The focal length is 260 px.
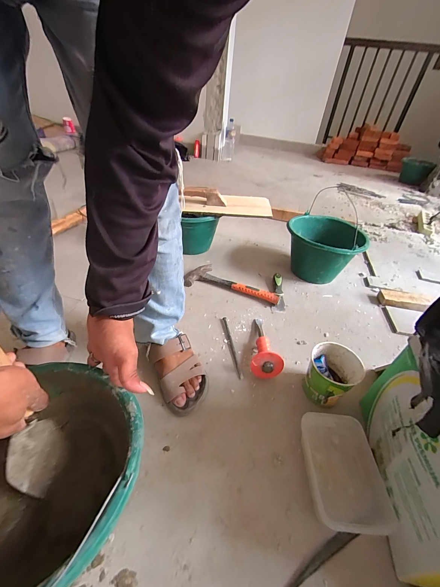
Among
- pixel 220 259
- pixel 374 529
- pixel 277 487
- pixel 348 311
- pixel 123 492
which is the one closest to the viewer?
pixel 123 492

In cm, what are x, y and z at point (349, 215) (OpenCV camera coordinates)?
(78.7, -47.4, 156.2)

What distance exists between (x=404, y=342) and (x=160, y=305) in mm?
733

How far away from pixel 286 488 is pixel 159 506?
225mm

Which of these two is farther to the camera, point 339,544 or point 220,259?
point 220,259

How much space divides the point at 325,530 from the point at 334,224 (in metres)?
0.91

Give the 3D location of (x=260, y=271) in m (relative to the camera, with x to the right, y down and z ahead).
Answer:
(0.156, -0.086, 0.991)

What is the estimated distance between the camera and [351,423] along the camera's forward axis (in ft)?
1.68

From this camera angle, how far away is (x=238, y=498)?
44.4cm

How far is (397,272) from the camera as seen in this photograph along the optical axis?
3.568 ft

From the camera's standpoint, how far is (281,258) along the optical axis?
3.570 ft

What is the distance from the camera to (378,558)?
16.00 inches

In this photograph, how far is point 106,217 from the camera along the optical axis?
295mm

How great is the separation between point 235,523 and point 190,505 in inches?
3.12

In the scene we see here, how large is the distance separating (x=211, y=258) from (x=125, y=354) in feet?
2.51

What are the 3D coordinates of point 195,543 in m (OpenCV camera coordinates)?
(-0.038, 0.387, 0.399)

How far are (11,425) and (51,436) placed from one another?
0.13 meters

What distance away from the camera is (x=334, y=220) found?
100.9cm

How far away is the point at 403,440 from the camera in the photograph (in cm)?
41.2

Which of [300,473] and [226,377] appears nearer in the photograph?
[300,473]

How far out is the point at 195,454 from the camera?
48.8 centimetres

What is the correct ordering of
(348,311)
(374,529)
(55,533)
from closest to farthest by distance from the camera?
(55,533) < (374,529) < (348,311)

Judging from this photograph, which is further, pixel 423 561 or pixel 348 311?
pixel 348 311
